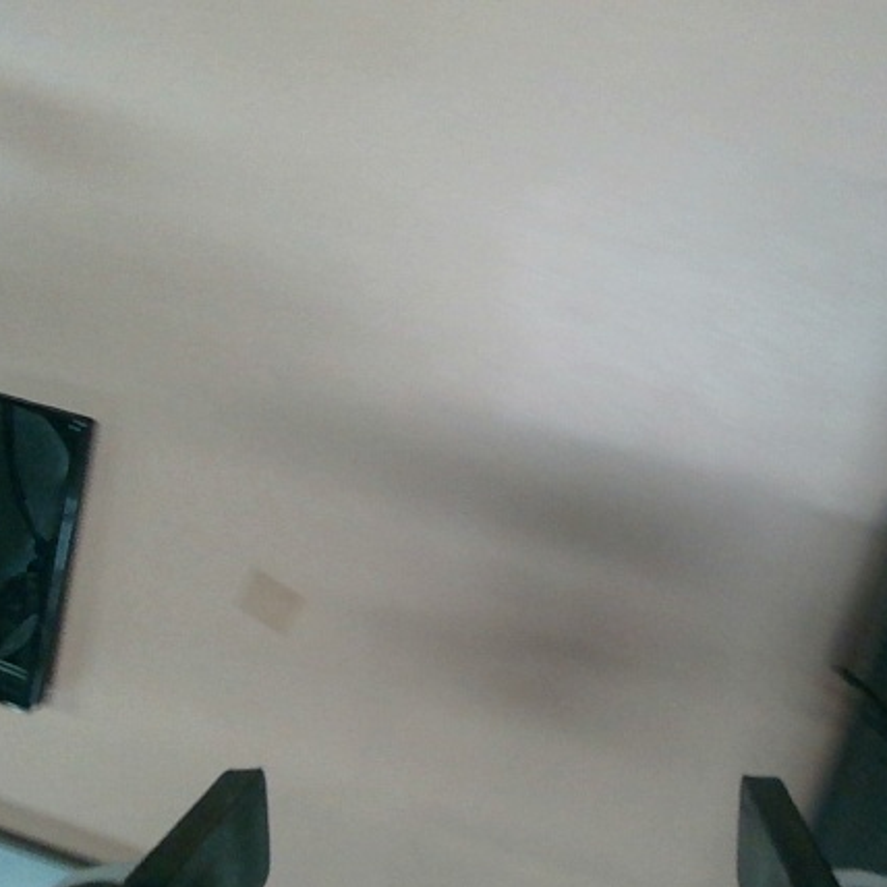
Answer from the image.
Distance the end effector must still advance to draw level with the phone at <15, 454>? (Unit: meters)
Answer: For the fingertips to be even with the phone at <15, 454>, the arm must advance 0.250 m.
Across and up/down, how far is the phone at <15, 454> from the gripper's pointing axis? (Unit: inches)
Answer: The alignment correction needed for the phone at <15, 454> in the gripper frame is 10.4 in to the left and 2.2 in up.
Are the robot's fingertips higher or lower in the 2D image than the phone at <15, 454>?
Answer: In the 2D image, the robot's fingertips appear lower than the phone at <15, 454>.
